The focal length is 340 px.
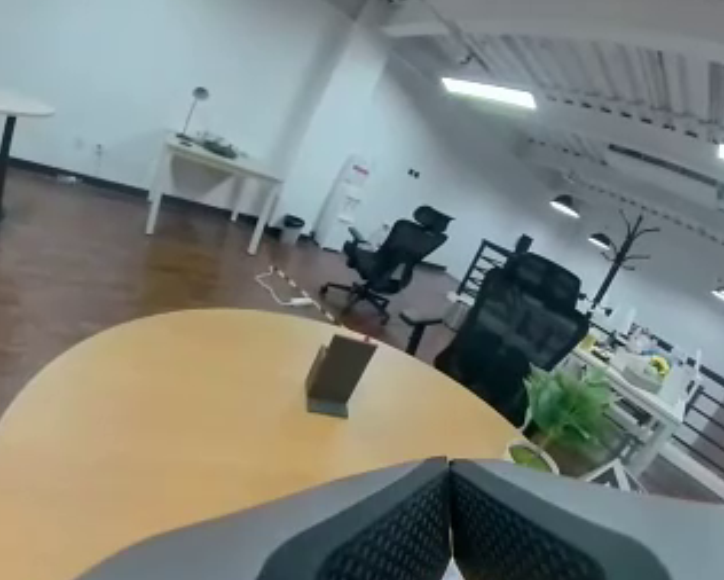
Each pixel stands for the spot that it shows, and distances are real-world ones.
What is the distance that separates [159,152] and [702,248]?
6863 millimetres

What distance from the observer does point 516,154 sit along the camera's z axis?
527.6cm

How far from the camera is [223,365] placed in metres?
0.671

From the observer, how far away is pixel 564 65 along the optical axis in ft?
9.007

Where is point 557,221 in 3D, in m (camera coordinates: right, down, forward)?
(2.922, -1.056, 4.590)

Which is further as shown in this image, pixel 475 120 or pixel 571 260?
pixel 475 120

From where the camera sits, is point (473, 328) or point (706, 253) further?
point (706, 253)

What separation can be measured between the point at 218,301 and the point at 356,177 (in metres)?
2.556

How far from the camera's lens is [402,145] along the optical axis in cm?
468.8

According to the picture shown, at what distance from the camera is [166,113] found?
10.216 ft

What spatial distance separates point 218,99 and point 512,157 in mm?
4548

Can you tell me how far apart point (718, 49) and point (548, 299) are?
1753 mm

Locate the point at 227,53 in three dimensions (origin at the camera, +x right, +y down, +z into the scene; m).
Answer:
(-1.437, -2.298, 3.065)

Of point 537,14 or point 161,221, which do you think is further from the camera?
point 161,221

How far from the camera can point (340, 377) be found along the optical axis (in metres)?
0.650

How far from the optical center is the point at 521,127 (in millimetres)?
4740

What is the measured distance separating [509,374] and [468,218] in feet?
15.577

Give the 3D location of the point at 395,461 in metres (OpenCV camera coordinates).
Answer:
(0.050, 0.313, 0.596)

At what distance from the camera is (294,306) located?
2739 mm

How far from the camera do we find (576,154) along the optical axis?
4.214 meters

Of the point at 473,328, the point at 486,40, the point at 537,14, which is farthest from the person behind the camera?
the point at 486,40

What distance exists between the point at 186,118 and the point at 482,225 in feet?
15.321

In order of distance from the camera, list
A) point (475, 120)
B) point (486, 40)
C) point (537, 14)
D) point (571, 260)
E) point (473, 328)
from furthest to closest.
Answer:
1. point (475, 120)
2. point (571, 260)
3. point (486, 40)
4. point (537, 14)
5. point (473, 328)
